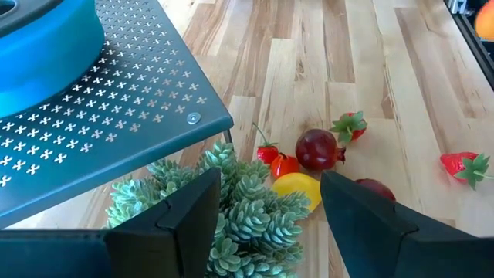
how far forward must the claw go to be level with the strawberry at 350,126
I need it in cm. Digits only. -> 20
How far away is the dark red pomegranate at 318,153 from the hand's fingertips? I need it in cm. Digits only. -> 18
Is the strawberry at 350,126 rightward of where the gripper currently is? Reply YES or NO. -> YES
